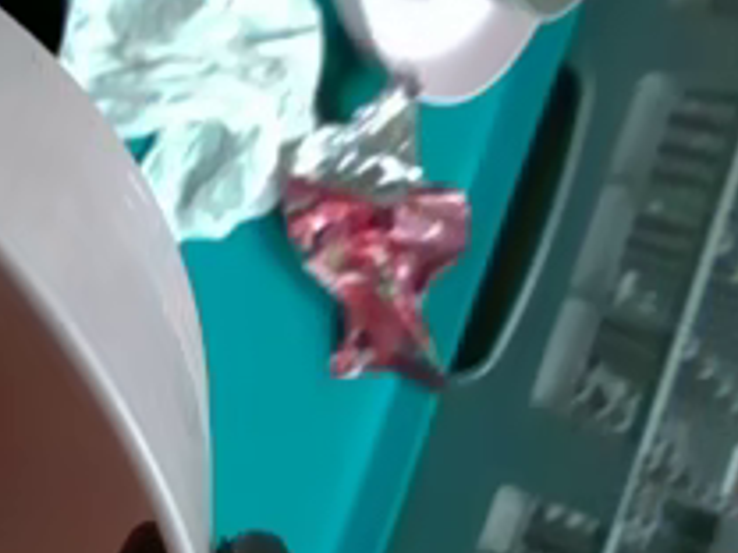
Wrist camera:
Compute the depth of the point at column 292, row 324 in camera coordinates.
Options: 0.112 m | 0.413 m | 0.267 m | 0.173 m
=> 0.413 m
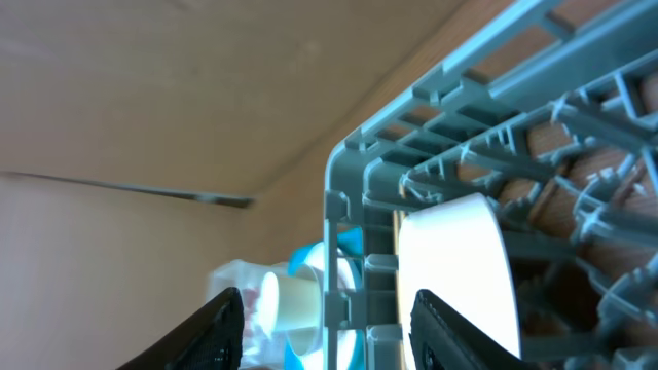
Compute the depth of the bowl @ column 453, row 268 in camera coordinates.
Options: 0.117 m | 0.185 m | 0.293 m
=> 0.185 m
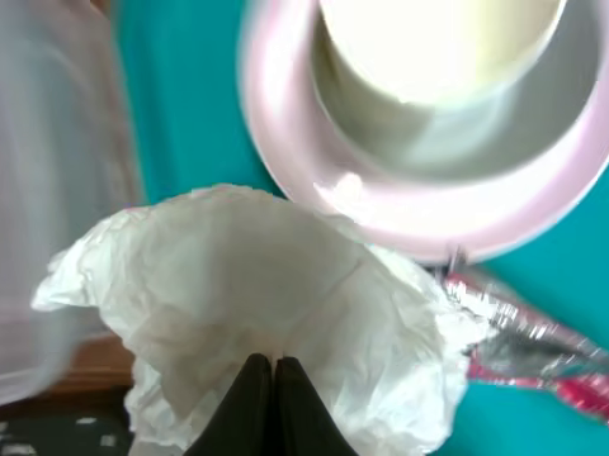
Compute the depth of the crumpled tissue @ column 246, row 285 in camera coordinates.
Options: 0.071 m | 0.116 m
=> 0.116 m
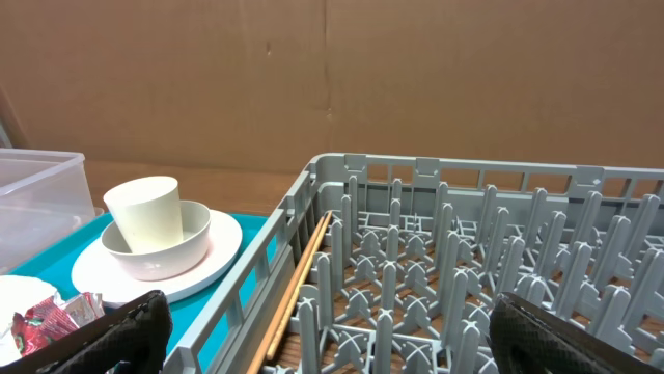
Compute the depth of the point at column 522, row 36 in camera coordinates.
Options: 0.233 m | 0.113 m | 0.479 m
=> 0.479 m
